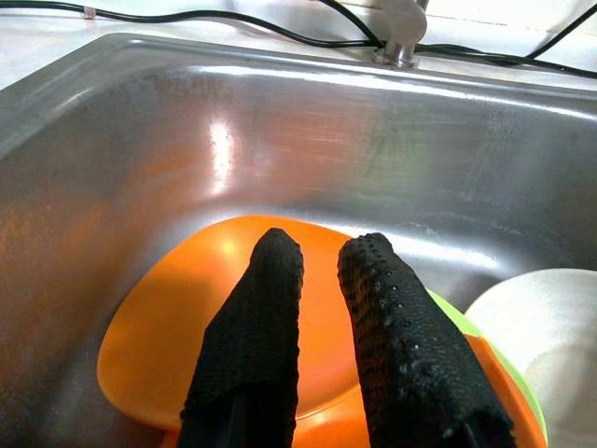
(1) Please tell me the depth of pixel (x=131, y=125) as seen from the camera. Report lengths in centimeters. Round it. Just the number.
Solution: 26
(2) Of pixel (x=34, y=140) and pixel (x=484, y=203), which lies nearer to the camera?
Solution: pixel (x=34, y=140)
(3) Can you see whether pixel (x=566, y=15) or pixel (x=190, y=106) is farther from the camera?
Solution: pixel (x=566, y=15)
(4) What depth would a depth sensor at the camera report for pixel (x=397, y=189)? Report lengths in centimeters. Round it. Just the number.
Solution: 37
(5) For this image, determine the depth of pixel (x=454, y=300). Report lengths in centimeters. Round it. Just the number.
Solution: 36
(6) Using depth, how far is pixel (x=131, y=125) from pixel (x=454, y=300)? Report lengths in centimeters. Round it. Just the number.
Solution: 32
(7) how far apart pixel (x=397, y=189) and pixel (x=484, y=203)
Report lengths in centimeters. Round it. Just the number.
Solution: 9
